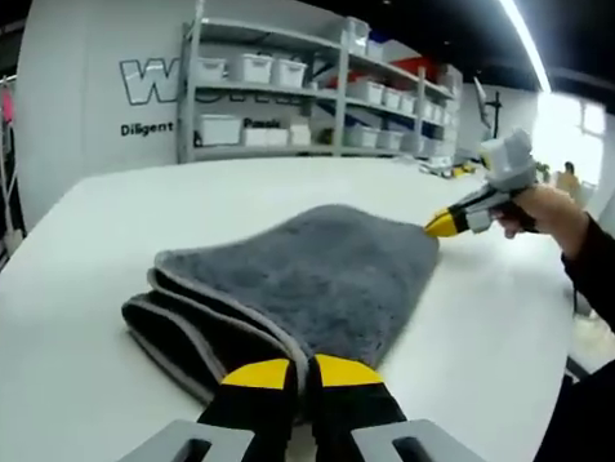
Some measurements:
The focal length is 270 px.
> The white table seen at column 74, row 315 is it farther from camera than the spot at column 157, row 189?
No.
> Give me the depth of the spot at column 151, row 185. Measure in cm. No need to be exact.
65
> From the camera's point of view, is the spot at column 437, row 169 or the spot at column 67, row 311 farther away?
spot at column 437, row 169
> What's the camera's distance to the spot at column 386, row 185 (cm)? No need to be exact.
81
> Tell me the distance from the camera to the spot at column 123, row 52. Measure in cm. No need to be exact.
171
> The spot at column 521, row 254 — depth (cm)? No need to be exact.
38
> I'd like to know the distance between the spot at column 386, row 185 and the white table seen at column 74, row 315. Measure in cm. No need to be exact.
82
